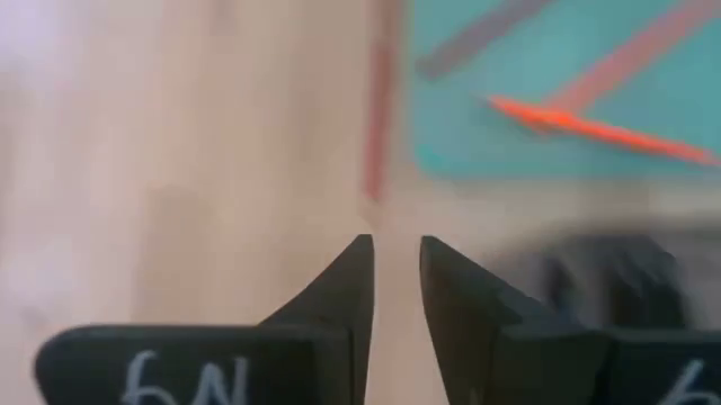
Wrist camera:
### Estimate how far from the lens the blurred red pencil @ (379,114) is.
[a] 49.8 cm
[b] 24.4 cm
[b]

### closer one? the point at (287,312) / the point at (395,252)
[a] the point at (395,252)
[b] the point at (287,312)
[b]

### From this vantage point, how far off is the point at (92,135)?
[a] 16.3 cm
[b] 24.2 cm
[b]

